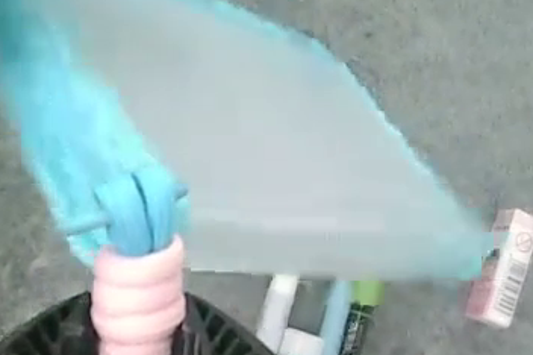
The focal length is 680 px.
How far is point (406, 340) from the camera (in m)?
0.35
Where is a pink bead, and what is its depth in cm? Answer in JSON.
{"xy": [134, 319], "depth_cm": 11.8}
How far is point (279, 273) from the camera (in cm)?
32.8
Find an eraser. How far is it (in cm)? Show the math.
Location: (500, 267)
Edges: (484, 261), (526, 274)
Apparent span = sqrt((526 - 484)**2 + (274 - 261)**2) = 44 px
True span ~ 2.5 cm
Distance from the camera = focal length * true span / apparent span = 680 * 2.5 / 44 = 38.6 cm
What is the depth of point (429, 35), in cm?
38.9
